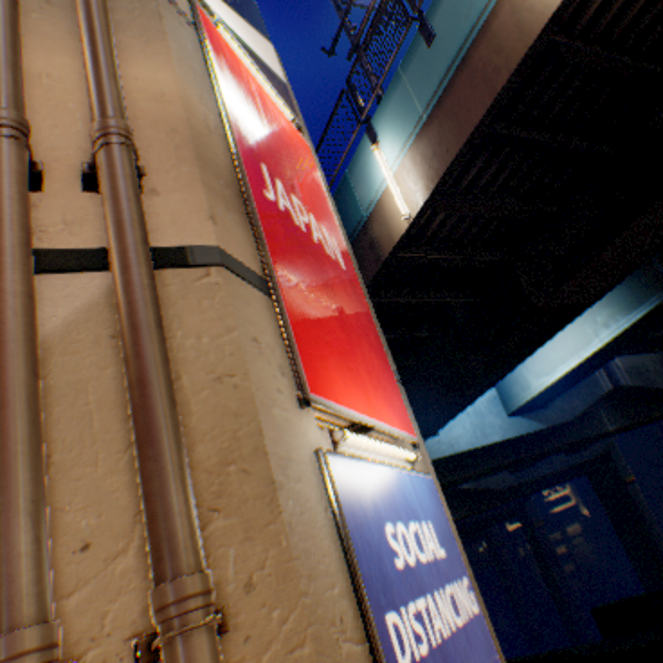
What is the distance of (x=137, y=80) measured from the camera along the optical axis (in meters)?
4.30

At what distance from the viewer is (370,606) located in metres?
3.42

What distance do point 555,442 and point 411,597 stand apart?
21.8 metres

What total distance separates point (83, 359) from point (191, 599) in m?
1.36

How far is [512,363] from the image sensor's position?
51.9ft

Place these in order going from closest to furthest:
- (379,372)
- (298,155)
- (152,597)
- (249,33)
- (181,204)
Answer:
(152,597), (181,204), (379,372), (298,155), (249,33)

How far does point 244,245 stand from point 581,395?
22621mm

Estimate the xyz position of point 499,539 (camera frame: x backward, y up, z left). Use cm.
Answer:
(-7954, -2791, -2328)

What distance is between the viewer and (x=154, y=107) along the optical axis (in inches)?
166

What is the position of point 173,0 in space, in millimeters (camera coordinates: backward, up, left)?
(-5255, 3065, 1438)

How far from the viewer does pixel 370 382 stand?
5.43 metres

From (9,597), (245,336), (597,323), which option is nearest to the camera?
(9,597)

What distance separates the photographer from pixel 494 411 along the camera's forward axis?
21666 millimetres

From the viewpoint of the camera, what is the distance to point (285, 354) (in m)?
4.04

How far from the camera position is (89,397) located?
3.09 meters

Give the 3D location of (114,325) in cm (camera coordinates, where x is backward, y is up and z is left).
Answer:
(-331, 6, 114)

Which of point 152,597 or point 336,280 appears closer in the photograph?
point 152,597

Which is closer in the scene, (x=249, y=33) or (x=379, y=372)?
(x=379, y=372)

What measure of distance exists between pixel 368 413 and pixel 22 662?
10.1 ft

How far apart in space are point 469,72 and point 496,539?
264 ft

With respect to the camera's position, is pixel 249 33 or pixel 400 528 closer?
pixel 400 528

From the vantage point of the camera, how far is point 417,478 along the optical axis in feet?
17.9

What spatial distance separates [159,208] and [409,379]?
47.7 feet
